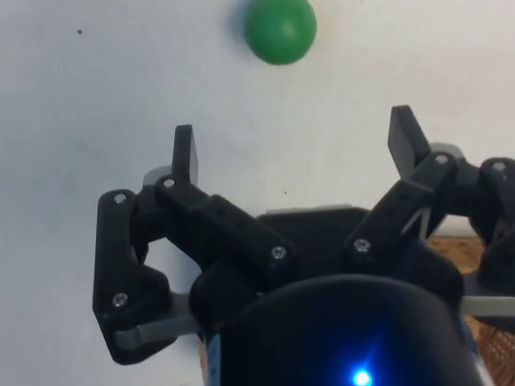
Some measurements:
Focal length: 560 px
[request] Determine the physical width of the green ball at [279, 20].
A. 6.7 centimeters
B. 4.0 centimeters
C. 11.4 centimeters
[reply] B.
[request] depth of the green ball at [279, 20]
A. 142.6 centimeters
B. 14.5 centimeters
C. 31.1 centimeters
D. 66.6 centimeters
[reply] C.
